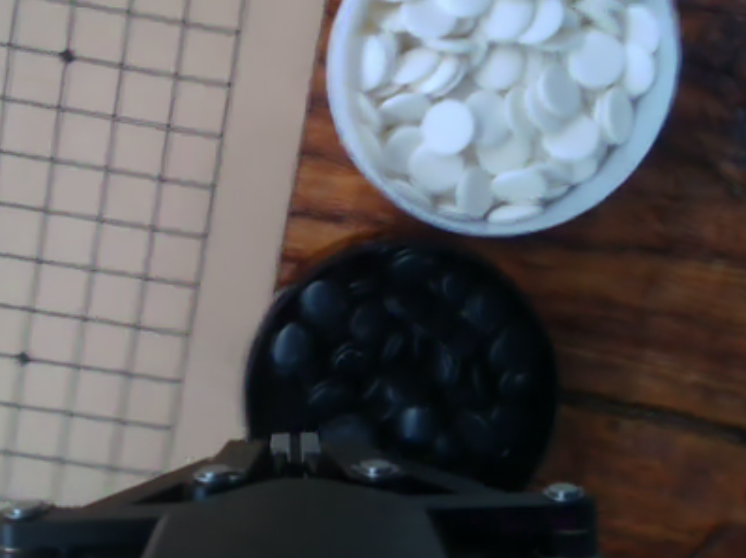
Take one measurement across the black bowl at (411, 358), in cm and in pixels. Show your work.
Real size ≈ 12.1 cm
Edge pixels: (263, 324), (557, 384)
Apparent size = √((557 − 263)² + (384 − 324)²) = 300 px
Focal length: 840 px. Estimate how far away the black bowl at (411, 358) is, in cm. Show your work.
Depth = focal length × real size ÷ apparent size = 840 × 12.1 ÷ 300 = 33.9 cm
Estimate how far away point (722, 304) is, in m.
0.385
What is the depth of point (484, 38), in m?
0.323
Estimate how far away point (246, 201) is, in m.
0.372
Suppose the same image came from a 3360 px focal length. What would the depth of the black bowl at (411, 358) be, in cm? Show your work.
Depth = focal length × real size ÷ apparent size = 3360 × 12.1 ÷ 300 = 135.5 cm
